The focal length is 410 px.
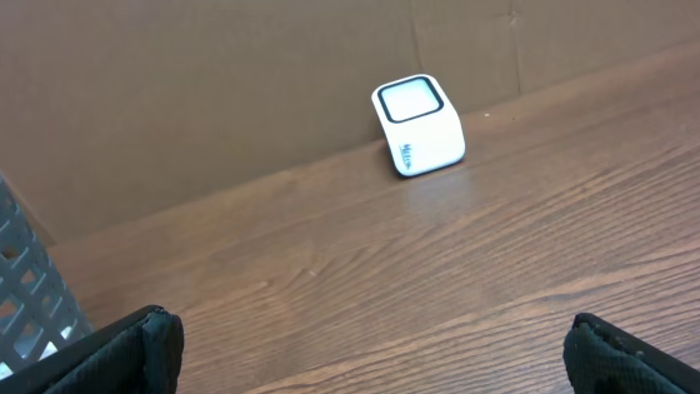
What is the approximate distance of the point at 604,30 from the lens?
0.591 metres

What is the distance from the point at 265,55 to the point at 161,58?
0.139m

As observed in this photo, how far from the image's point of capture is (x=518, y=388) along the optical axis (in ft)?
0.809

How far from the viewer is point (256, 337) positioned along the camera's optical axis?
1.150 feet

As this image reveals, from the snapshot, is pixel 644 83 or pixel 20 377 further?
pixel 644 83

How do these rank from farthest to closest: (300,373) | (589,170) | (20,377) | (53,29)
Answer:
(53,29) > (589,170) > (300,373) > (20,377)

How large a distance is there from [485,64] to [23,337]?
23.60 inches

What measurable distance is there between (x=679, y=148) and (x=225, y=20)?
1.819ft

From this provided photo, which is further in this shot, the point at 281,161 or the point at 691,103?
the point at 281,161

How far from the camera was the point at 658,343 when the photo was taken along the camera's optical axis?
9.53 inches

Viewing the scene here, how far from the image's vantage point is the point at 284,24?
1.801ft

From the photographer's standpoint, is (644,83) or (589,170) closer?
(589,170)

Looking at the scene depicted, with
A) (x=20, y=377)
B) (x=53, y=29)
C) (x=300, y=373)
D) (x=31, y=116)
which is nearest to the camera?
(x=20, y=377)

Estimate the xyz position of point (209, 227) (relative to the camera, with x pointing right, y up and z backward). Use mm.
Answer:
(-185, -40, -547)

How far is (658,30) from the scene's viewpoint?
1.967 feet

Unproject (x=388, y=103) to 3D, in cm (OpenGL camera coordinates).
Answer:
(4.9, 12.0, -51.8)

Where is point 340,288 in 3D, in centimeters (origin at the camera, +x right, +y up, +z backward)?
(-0.8, -8.2, -37.1)

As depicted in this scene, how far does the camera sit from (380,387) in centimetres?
27.6

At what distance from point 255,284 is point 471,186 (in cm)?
25.2

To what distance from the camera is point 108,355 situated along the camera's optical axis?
7.6 cm

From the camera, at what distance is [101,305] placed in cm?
46.2

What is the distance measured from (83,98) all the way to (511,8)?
0.617 meters

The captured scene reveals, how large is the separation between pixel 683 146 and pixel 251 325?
1.503 ft
